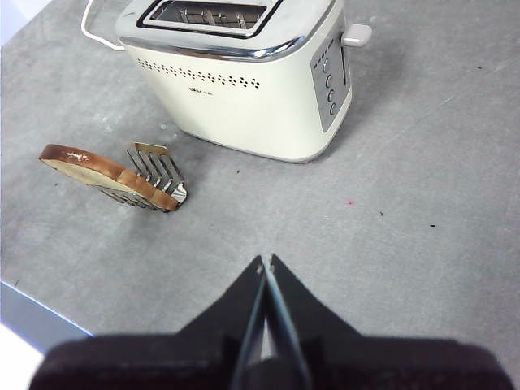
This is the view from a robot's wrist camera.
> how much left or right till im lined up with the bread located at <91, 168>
Looks like 18 centimetres left.
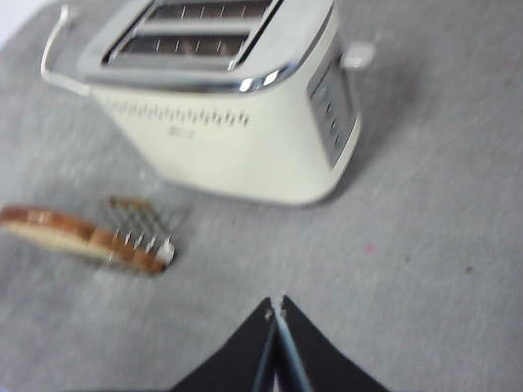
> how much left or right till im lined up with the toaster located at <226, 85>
Looks like 4 centimetres left.
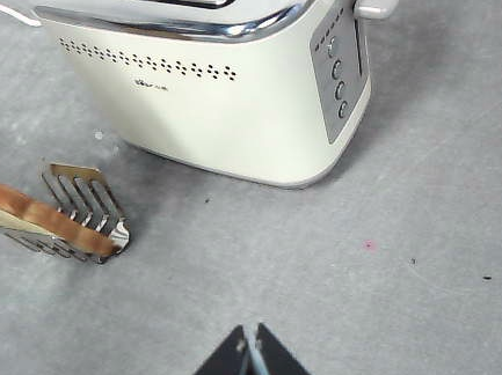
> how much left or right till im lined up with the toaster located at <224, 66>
Looks like 2 centimetres left.
